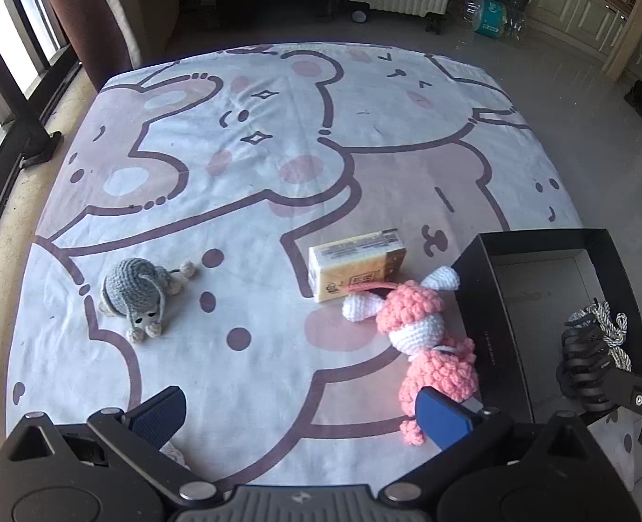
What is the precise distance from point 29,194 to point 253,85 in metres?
0.424

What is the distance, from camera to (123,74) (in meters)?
0.497

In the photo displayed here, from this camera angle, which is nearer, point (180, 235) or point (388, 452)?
point (388, 452)

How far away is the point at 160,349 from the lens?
0.898 ft

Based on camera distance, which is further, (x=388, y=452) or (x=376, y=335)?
(x=376, y=335)

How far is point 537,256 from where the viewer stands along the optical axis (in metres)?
0.328

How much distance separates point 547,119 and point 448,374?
983mm

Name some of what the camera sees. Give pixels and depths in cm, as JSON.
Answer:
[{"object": "pink crochet doll", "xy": [422, 336], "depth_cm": 24.9}]

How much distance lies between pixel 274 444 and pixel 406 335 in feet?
0.437

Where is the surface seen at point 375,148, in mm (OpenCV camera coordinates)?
(66, -135, 399)

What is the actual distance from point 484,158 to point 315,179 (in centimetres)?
23.2

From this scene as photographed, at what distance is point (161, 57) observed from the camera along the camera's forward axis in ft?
2.700

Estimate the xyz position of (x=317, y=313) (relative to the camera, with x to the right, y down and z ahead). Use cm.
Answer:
(-0.3, 4.5, 29.6)

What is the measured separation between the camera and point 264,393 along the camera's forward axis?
26.2 cm

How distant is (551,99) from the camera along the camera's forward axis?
89.4cm

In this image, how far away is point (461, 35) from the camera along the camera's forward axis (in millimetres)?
1037

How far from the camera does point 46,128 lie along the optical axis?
21.10 inches

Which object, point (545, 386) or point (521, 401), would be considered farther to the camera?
point (545, 386)
